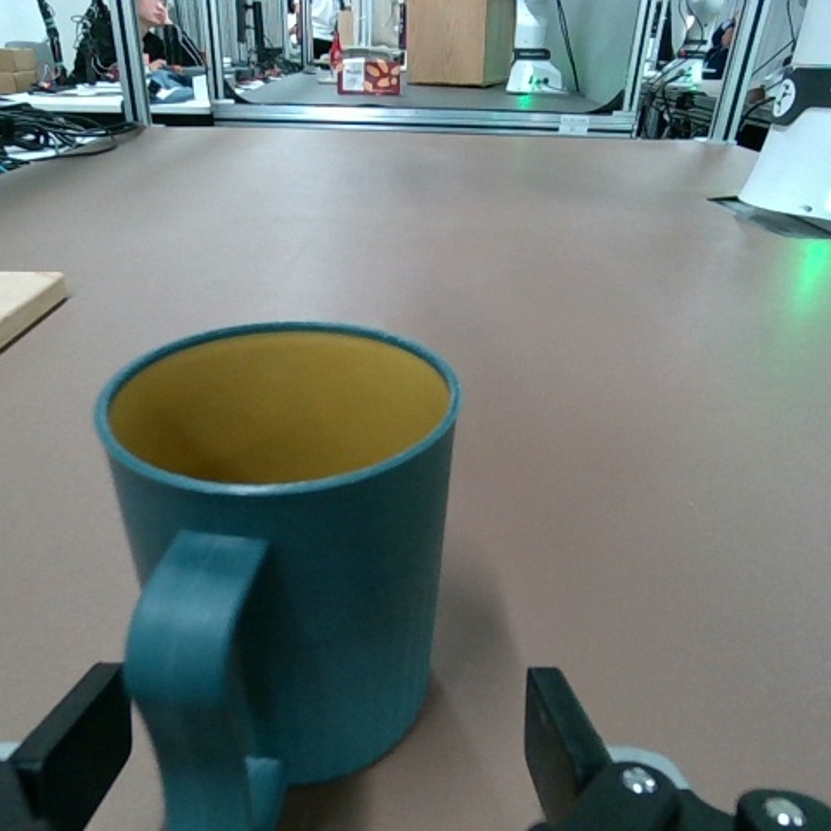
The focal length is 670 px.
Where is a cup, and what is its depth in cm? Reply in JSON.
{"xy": [281, 450], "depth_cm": 18.8}
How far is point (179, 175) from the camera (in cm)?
92.3
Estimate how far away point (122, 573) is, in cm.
23.5
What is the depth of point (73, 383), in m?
0.36
